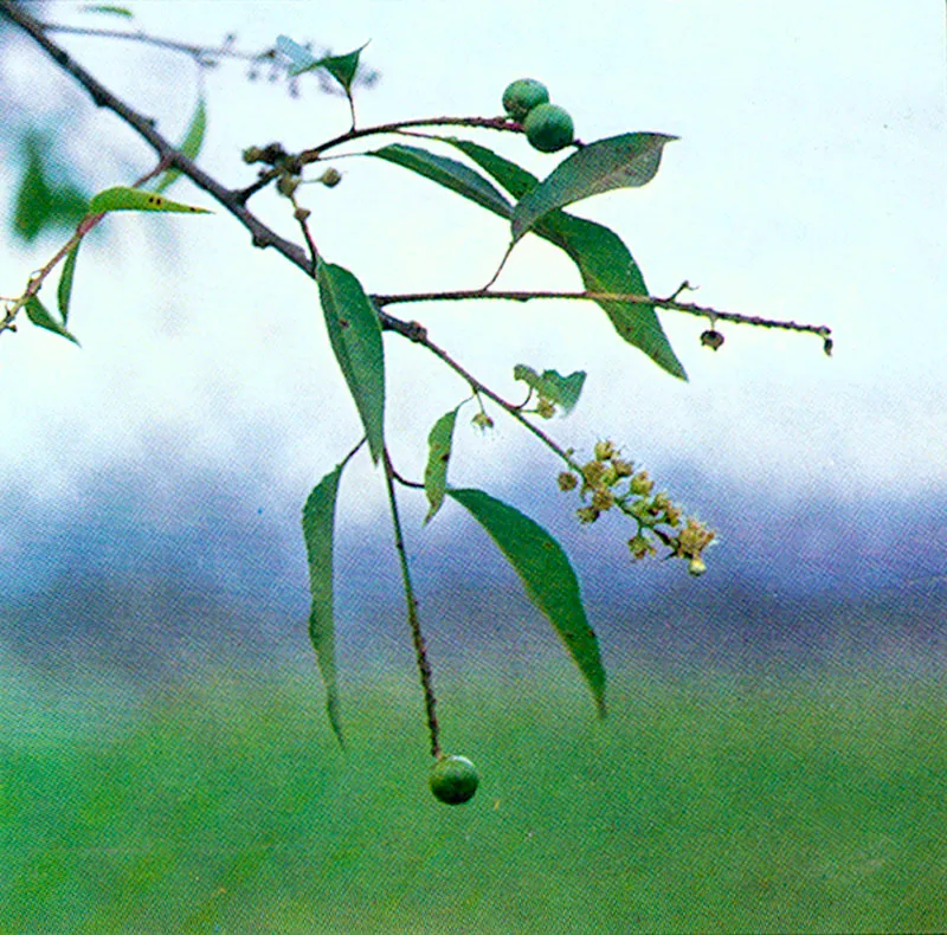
Input: The fruit stalk near 413,614: how long? Round it.
Output: About 7 centimetres
